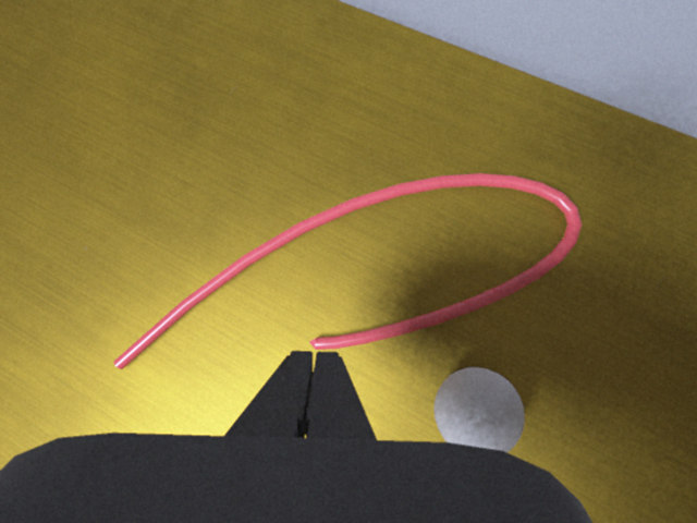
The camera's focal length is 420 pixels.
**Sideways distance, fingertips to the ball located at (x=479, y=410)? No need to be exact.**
right 65 millimeters

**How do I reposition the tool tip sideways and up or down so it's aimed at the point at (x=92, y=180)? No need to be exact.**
left 151 millimeters, up 28 millimeters

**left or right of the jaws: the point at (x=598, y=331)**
right

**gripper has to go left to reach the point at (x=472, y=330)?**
no

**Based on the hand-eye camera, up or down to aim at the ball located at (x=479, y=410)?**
down

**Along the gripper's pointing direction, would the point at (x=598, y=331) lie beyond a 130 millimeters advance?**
no

